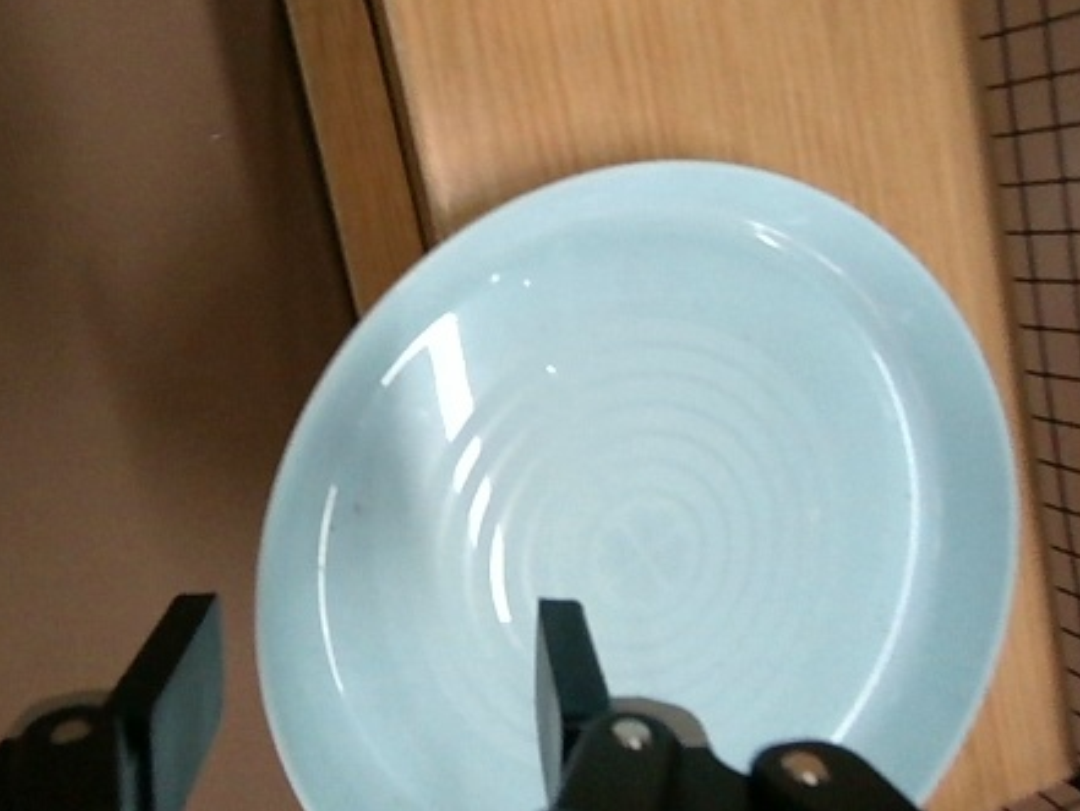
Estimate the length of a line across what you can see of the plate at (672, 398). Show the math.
Actual span ≈ 17.4 cm
Edges: (259, 585), (1008, 435)
Apparent span = √((1008 − 259)² + (585 − 435)²) = 764 px
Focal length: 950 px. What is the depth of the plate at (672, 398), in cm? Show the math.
Depth = focal length × actual span / apparent span = 950 × 17.4 / 764 = 21.6 cm
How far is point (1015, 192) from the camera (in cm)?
45.1
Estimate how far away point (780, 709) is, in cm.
23.2
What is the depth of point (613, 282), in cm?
20.9
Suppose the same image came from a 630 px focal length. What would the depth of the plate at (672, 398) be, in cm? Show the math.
Depth = focal length × actual span / apparent span = 630 × 17.4 / 764 = 14.3 cm
